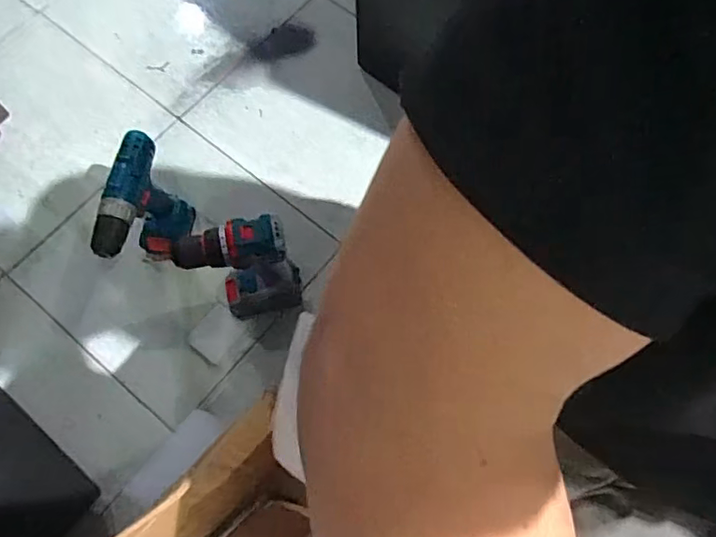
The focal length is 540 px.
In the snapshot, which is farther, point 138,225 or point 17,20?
point 17,20

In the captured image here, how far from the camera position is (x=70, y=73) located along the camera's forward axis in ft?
3.405

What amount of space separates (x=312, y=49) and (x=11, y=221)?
24.75 inches

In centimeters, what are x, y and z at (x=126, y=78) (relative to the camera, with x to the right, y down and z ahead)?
(-44.6, -36.7, 103.8)

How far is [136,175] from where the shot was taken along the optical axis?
2.410 feet

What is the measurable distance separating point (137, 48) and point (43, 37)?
192 mm

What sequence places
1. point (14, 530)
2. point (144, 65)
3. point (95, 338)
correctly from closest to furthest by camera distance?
point (14, 530) → point (95, 338) → point (144, 65)

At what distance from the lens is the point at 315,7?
109.4 cm

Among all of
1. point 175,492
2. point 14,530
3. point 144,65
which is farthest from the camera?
point 144,65

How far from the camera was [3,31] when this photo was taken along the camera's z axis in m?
1.077

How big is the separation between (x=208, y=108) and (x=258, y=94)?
0.096m

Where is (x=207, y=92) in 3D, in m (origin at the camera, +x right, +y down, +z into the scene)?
(-0.291, -0.340, 1.037)

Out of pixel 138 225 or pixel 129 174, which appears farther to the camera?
pixel 138 225

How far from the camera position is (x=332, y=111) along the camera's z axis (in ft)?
3.351

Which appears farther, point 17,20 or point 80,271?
point 17,20

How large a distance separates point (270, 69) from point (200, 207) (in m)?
0.319

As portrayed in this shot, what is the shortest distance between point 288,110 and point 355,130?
0.134 meters

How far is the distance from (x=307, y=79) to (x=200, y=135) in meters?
0.233

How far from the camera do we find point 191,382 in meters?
0.844

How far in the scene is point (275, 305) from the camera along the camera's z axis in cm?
86.5

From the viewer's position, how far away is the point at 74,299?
0.886 metres

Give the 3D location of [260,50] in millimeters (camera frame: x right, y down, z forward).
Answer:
(-193, -431, 1064)

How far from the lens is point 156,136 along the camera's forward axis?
994 mm
